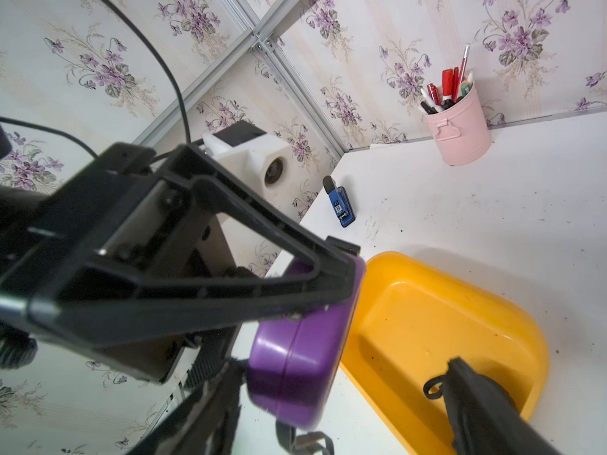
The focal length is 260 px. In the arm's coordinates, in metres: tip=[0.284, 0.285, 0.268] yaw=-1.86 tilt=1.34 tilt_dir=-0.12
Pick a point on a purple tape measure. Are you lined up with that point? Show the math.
Purple tape measure: at (298, 370)
Where the gripper would land if lowered vertically: (339, 371)
Offset right in the picture: about -0.007 m
Offset up in the picture: about -0.002 m
Picture right, in the arm's axes = (cos(yaw), sin(yaw)) = (cos(-1.86), sin(-1.86)) = (-0.285, -0.958)
Picture up, in the arm's axes = (-sin(yaw), cos(yaw)) = (0.958, -0.285)
Move = offset right * picture right + offset up * picture up = -0.007 * (-0.285, -0.958) + (-0.002) * (0.958, -0.285) = (0.000, 0.007) m
New position = tip + move = (0.284, 0.285) + (0.000, 0.007) = (0.284, 0.292) m
Distance to move = sqrt(0.000^2 + 0.007^2) = 0.007 m
Lined up (within 0.02 m)? 0.007 < 0.02, so yes
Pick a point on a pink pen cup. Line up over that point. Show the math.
Pink pen cup: at (459, 130)
Where the gripper would land if lowered vertically: (339, 371)
Offset right in the picture: about 0.120 m
Offset up in the picture: about 0.392 m
Picture right, in the arm's axes = (cos(yaw), sin(yaw)) = (cos(-1.86), sin(-1.86)) = (-0.285, -0.958)
Picture up, in the arm's axes = (-sin(yaw), cos(yaw)) = (0.958, -0.285)
Move = offset right * picture right + offset up * picture up = 0.120 * (-0.285, -0.958) + 0.392 * (0.958, -0.285) = (0.341, -0.227) m
New position = tip + move = (0.284, 0.285) + (0.341, -0.227) = (0.625, 0.058) m
Distance to move = sqrt(0.341^2 + (-0.227)^2) = 0.410 m
Lined up before the move (within 0.02 m)? 0.410 >= 0.02, so no
